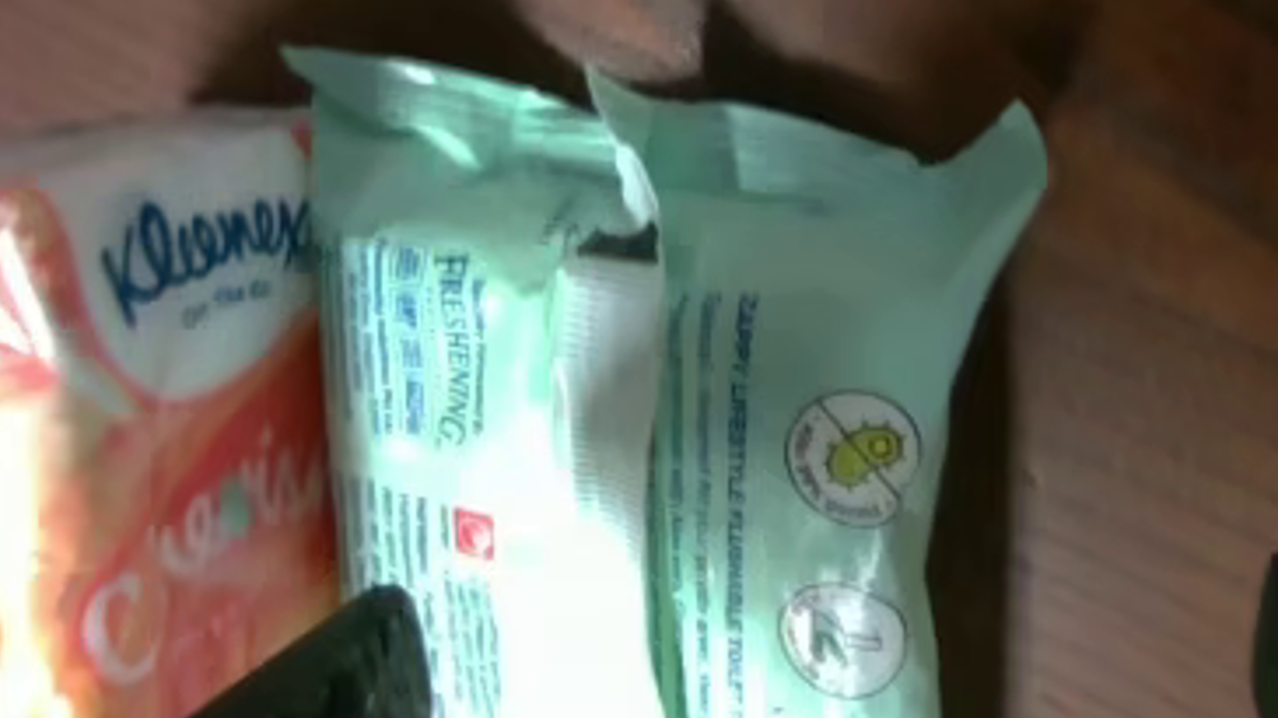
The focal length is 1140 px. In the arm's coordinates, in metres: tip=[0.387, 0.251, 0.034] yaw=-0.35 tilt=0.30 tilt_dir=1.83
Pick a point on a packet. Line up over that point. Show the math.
Packet: pixel (47, 292)
Spot straight below the gripper: (834, 601)
Gap right in the image ≈ -0.063 m
Gap up in the image ≈ 0.031 m
Image right, in the arm's axes = (cos(yaw), sin(yaw)) = (cos(-0.35), sin(-0.35)) = (0.939, -0.343)
Image up, in the arm's axes = (-sin(yaw), cos(yaw)) = (0.343, 0.939)
Move = gap right × image right + gap up × image up = -0.063 × (0.939, -0.343) + 0.031 × (0.343, 0.939) = (-0.049, 0.051) m
Goal = tip + move = (0.387, 0.251) + (-0.049, 0.051) = (0.338, 0.302) m
Distance to move = √((-0.049)² + 0.051²) = 0.071 m
Lined up before the move (within 0.02 m)? 0.071 ≥ 0.02, so no
